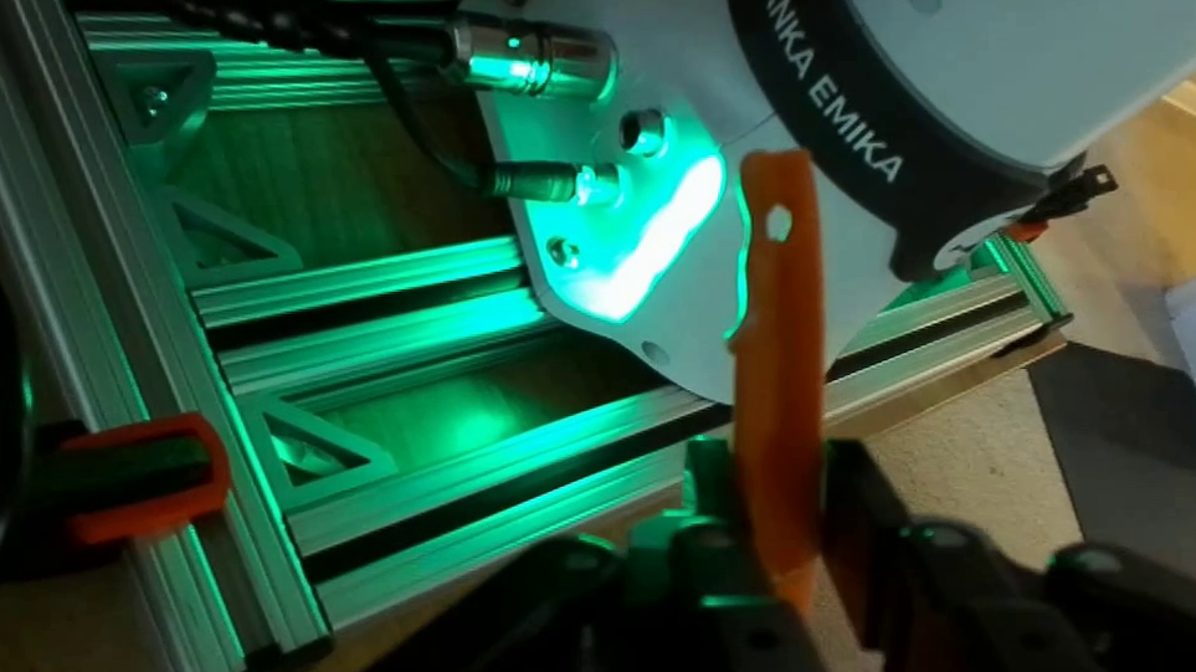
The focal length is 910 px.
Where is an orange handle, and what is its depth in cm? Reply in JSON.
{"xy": [778, 340], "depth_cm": 15.6}
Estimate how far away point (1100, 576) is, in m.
0.116
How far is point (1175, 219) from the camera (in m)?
2.687
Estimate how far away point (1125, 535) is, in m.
1.854
